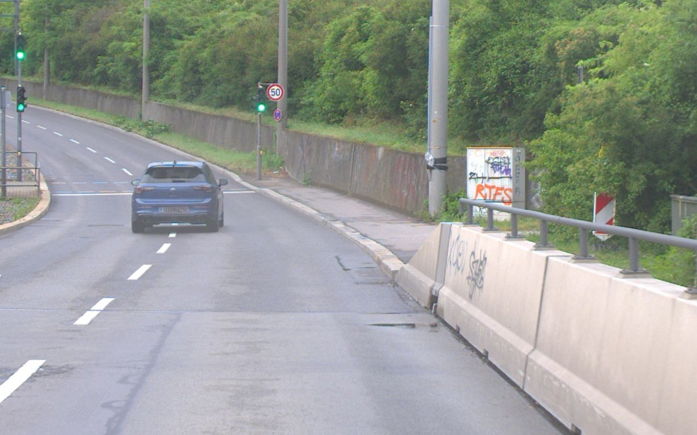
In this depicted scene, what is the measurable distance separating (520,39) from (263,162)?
86.6 ft

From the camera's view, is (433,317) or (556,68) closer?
(433,317)

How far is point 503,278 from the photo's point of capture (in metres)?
14.7

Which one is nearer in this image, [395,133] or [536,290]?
[536,290]

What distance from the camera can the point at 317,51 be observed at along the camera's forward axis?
6636 cm

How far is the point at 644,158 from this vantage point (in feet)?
81.1

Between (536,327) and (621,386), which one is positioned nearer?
(621,386)

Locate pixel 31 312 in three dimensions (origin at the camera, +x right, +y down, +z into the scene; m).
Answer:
(-3.07, 0.91, 17.48)

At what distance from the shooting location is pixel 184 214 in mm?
35364

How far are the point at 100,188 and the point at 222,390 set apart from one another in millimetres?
45565

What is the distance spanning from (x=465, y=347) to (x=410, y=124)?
4039 centimetres

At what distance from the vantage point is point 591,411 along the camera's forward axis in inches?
394

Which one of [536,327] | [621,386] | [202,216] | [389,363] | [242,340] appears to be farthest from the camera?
[202,216]

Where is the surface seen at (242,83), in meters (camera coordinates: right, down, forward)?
(-4.48, -5.62, 76.51)

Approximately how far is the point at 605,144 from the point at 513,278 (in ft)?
33.8

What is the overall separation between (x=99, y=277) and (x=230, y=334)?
709 centimetres

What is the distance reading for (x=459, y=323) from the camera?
17.2m

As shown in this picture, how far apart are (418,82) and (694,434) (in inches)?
1676

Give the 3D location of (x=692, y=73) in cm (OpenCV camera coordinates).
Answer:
(464, -193, 2452)

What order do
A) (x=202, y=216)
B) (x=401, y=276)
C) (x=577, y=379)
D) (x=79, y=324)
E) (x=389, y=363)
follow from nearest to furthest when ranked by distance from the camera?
(x=577, y=379), (x=389, y=363), (x=79, y=324), (x=401, y=276), (x=202, y=216)

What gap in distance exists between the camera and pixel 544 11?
3979 centimetres

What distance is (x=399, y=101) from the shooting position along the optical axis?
177 ft

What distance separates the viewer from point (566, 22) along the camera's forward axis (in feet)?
130
